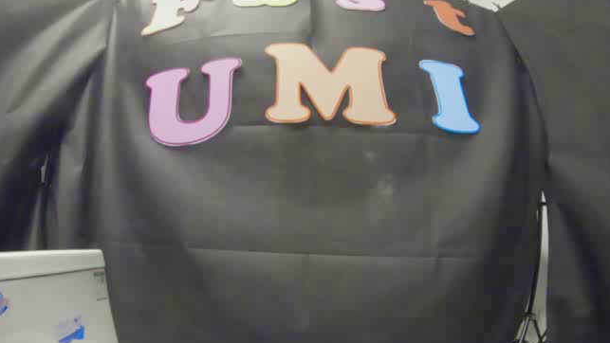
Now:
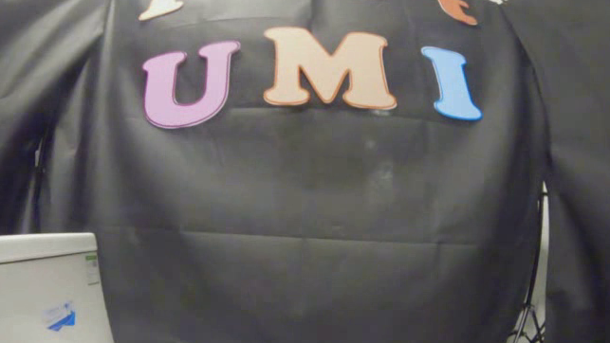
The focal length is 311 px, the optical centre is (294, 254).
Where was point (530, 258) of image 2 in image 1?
[530, 267]
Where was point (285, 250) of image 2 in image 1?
[288, 265]
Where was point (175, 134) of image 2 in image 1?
[180, 151]
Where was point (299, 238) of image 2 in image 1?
[302, 253]
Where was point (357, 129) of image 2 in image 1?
[357, 145]
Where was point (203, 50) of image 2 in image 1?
[205, 67]
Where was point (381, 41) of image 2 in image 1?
[380, 55]
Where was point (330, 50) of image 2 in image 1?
[330, 66]
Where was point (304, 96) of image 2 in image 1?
[305, 113]
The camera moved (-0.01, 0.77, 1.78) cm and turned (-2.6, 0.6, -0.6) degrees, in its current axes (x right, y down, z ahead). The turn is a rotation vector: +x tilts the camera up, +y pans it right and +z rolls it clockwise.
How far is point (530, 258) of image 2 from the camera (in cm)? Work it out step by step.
Same point in image 1: (530, 267)
Lens distortion: too large to triangulate
Depth: about 72.5 cm
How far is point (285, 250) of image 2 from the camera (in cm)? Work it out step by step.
Same point in image 1: (288, 265)
Lens distortion: small
With the camera's turn undone = (288, 265) rotated by (2.6, -0.6, 0.6) degrees = (285, 251)
Parallax in y = 251 - 250 = 1 px, too small to triangulate
Depth: about 75.3 cm
